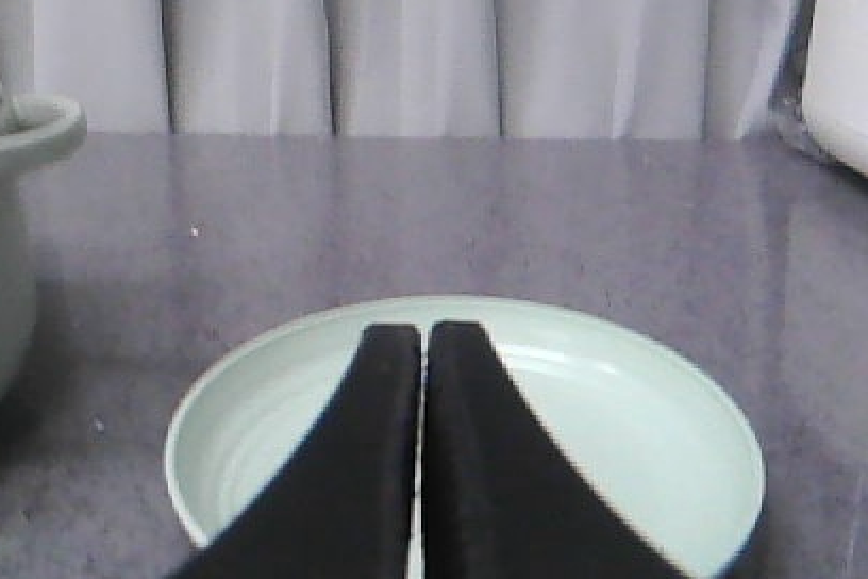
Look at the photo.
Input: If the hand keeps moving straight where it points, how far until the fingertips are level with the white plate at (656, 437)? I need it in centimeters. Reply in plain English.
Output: For the fingertips to be even with the white plate at (656, 437), the arm must advance 21.2 cm.
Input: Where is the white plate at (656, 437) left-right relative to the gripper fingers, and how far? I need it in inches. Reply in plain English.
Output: I need to move sideways to line up with the white plate at (656, 437), and the move is 3.3 in right.
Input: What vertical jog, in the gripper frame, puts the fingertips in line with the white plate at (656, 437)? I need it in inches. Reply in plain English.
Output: For the arm to point straight at the white plate at (656, 437), its up/down shift in the gripper frame is 6.5 in down.
